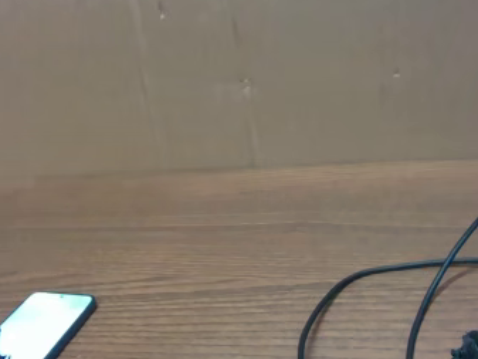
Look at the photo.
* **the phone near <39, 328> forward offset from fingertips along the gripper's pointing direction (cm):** 23.5
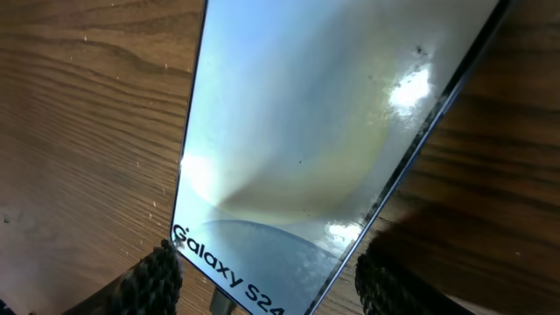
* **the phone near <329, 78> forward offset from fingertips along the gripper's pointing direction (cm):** 0.6
